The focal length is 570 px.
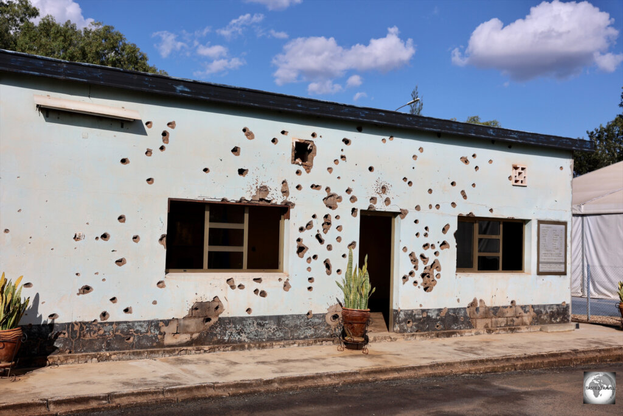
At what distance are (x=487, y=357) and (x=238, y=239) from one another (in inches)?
183

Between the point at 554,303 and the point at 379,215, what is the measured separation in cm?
504

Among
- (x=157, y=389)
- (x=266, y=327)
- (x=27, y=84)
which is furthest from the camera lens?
(x=266, y=327)

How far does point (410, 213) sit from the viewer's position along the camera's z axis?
36.9 ft

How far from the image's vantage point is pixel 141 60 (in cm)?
3372

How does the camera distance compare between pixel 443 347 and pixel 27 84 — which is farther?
pixel 443 347

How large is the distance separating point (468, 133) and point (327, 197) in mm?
3581

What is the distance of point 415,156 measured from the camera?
448 inches

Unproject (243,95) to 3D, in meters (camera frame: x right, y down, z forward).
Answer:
(-1.12, -1.85, 9.41)

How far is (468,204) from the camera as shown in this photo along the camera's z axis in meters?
12.0

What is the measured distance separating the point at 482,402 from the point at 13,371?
5.95 meters

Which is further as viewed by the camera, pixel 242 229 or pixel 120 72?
pixel 242 229

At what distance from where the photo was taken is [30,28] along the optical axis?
29906 mm

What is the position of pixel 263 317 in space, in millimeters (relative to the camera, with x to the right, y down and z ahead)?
(-802, 1829, 9625)

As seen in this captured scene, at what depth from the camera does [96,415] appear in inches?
241

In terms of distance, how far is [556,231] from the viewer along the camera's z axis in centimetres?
1328

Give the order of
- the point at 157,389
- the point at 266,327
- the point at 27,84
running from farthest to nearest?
the point at 266,327 > the point at 27,84 > the point at 157,389

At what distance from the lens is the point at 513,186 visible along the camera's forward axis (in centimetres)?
1266

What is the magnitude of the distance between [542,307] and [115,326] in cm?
924

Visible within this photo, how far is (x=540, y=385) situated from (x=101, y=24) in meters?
31.3

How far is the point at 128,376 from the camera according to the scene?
24.2 feet

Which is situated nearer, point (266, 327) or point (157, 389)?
point (157, 389)

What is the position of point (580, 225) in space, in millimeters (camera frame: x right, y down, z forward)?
(9588, 608, 20453)
